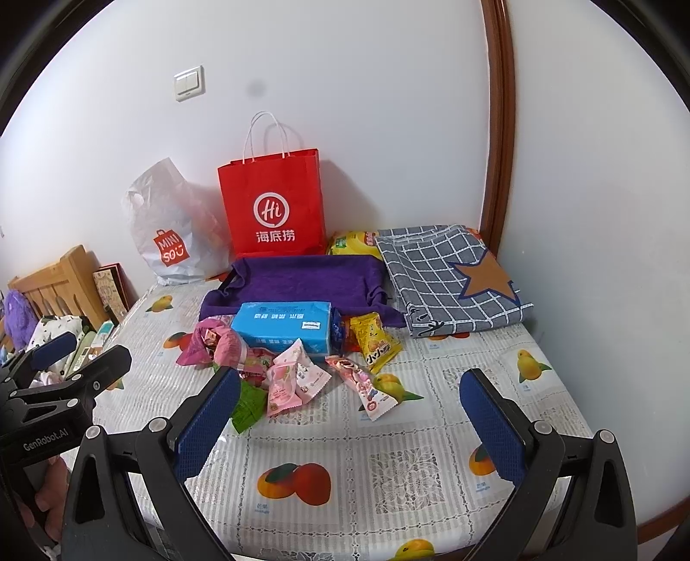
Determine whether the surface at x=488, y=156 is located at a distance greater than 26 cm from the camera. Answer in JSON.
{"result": true}

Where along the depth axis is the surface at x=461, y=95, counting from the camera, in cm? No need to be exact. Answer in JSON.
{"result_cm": 50}

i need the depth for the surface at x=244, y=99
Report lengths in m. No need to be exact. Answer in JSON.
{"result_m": 0.48}

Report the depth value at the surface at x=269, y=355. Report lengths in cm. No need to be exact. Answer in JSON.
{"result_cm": 37}

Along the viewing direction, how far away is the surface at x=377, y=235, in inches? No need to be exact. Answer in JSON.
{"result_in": 27}

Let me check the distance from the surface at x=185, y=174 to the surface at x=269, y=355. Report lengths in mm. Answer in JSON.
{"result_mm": 578}

